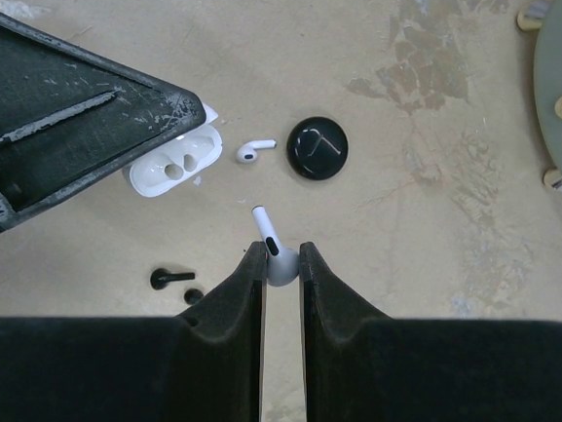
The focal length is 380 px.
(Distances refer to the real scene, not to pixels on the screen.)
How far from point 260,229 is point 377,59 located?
21.6 centimetres

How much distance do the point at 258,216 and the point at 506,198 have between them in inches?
12.06

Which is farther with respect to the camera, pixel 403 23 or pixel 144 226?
pixel 403 23

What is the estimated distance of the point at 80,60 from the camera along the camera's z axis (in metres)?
0.13

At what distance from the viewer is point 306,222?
0.32m

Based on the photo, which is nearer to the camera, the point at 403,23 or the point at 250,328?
the point at 250,328

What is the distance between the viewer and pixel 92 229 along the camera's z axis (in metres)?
0.28

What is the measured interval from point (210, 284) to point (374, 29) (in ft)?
0.80

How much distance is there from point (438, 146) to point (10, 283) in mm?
354

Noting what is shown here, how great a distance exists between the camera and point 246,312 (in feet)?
0.27

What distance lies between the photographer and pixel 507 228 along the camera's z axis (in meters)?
0.37

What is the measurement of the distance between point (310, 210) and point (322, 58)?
0.394ft

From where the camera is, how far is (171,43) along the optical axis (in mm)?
269

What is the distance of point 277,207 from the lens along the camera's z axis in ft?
1.01

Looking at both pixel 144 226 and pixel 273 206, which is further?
pixel 273 206

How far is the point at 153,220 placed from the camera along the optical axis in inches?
11.24

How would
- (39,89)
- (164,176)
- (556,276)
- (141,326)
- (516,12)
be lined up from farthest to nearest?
(556,276) → (516,12) → (164,176) → (39,89) → (141,326)

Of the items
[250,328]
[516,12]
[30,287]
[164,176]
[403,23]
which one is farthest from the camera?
[516,12]

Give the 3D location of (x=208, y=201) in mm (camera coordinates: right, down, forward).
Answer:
(-55, -7, 294)

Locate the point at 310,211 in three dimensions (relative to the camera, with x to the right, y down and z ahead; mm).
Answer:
(24, 1, 316)

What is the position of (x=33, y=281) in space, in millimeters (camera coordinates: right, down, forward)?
(-175, 50, 271)

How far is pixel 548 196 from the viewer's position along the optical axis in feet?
1.25
